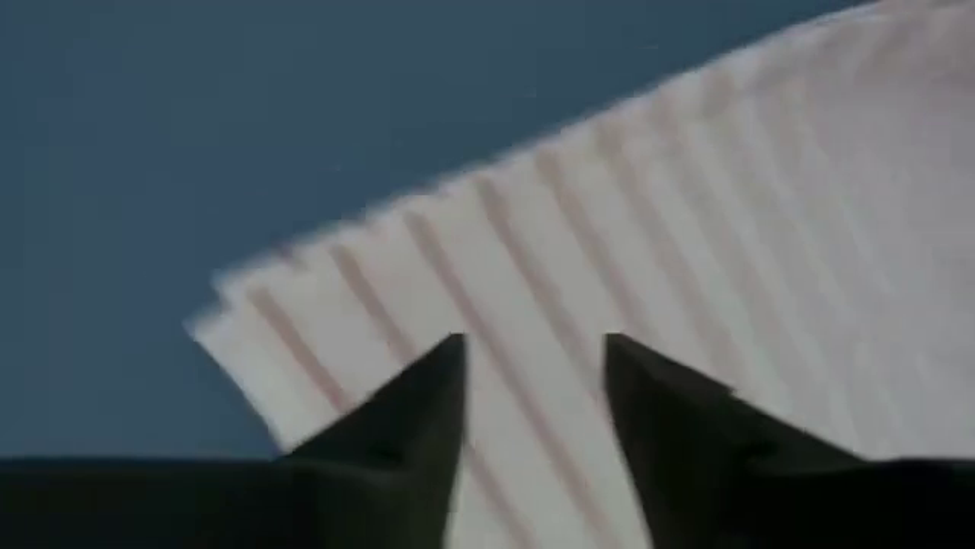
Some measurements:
end effector approach offset of the red-striped white towel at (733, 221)	0.162 m
the red-striped white towel L/R of the fingertips	right
